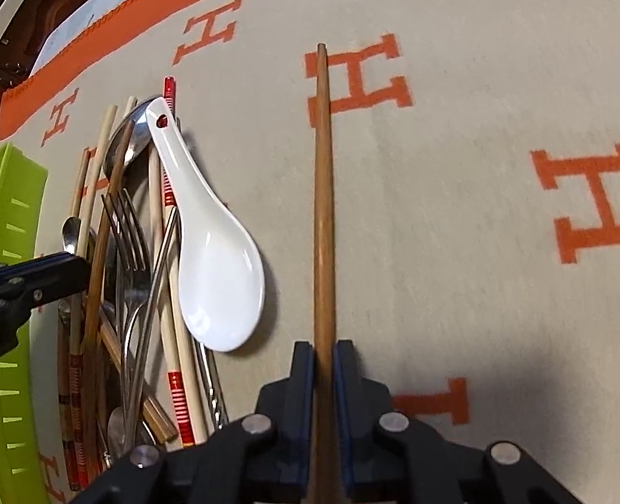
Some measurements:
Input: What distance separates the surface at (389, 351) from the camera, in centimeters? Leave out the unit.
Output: 12.2
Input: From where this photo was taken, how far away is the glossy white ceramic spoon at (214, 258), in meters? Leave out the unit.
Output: 0.147
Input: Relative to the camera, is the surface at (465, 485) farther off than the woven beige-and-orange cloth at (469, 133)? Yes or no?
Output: no
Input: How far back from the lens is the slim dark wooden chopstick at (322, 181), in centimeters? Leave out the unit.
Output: 14.2
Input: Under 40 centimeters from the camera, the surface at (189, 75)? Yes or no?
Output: yes
